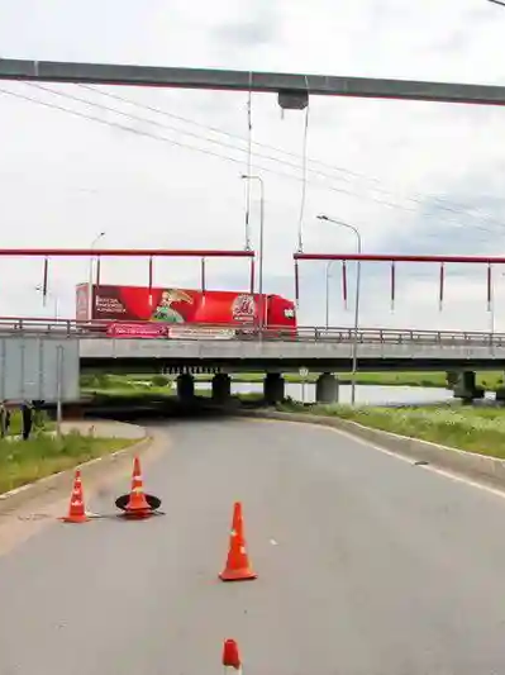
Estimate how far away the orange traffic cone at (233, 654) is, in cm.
469.5
